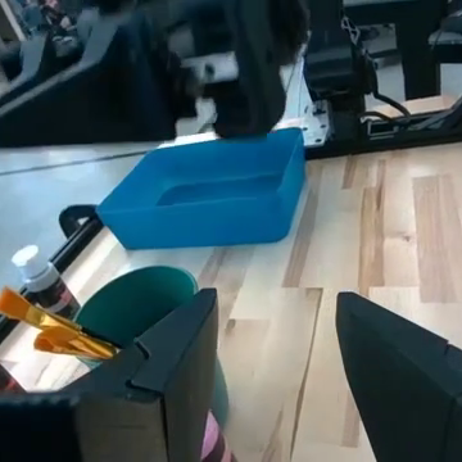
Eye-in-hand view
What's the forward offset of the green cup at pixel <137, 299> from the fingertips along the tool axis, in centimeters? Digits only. 16.7
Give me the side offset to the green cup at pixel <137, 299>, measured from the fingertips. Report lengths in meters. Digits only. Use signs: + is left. 0.084
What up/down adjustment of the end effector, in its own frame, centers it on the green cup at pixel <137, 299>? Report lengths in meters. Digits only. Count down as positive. 0.090
